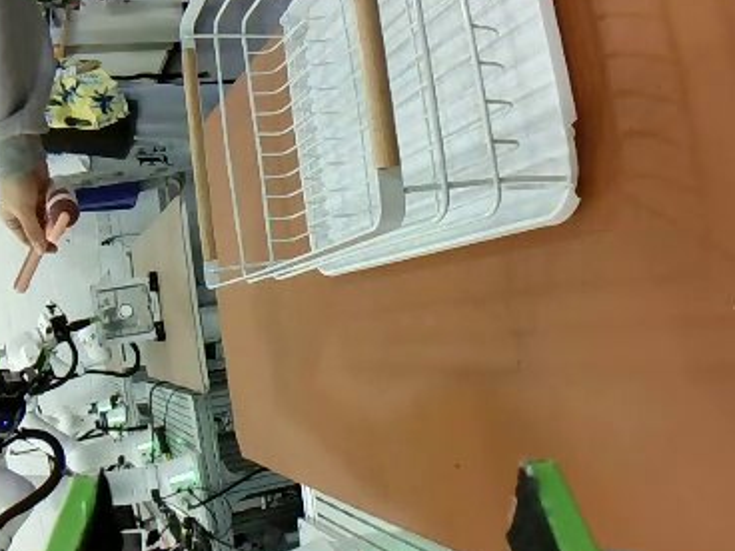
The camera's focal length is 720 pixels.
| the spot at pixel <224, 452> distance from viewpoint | 197 centimeters |
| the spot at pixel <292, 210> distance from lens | 93 centimeters |
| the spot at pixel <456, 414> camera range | 62 centimeters |
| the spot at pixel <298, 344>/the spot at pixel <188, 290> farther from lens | The spot at pixel <188, 290> |
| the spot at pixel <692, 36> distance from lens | 36 centimeters |
